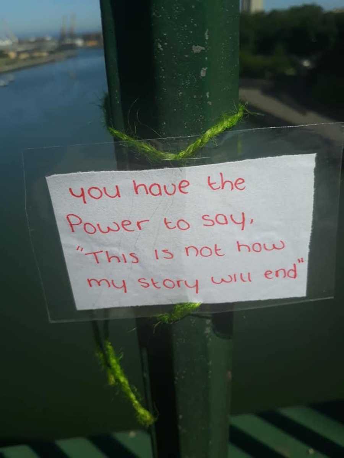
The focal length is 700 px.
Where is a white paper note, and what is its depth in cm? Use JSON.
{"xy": [187, 233], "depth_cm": 31.3}
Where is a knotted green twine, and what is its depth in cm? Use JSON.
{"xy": [178, 310], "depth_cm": 33.1}
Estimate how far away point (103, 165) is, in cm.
30.4
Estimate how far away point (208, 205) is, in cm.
30.6
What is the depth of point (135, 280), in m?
0.330
